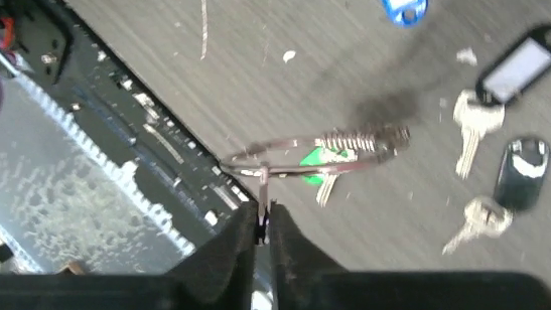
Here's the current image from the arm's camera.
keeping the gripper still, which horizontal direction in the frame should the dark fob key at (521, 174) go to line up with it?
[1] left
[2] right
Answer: [1]
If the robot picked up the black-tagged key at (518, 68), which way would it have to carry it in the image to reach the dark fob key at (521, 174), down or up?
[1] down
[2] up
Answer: [1]
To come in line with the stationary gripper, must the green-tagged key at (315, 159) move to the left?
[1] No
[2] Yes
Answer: [2]
